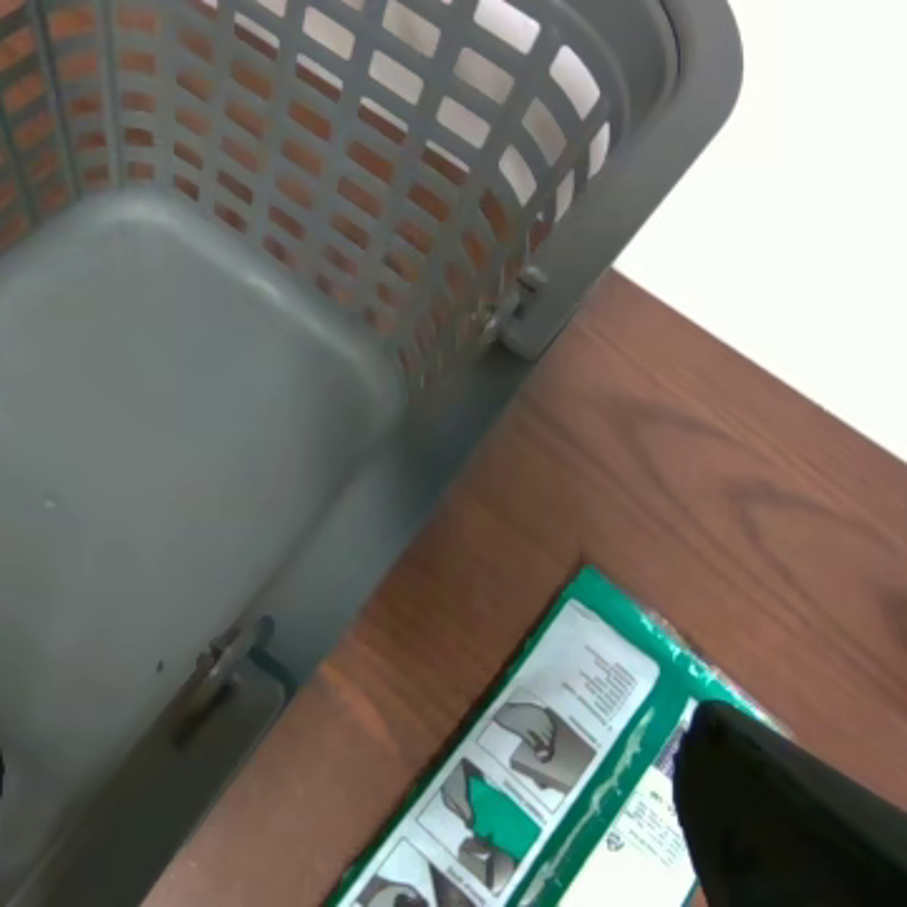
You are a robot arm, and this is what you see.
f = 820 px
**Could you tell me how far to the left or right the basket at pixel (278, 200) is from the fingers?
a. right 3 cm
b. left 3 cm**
b.

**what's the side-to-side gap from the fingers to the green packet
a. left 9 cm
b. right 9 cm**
b.

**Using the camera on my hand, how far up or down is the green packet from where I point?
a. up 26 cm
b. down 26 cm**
b.

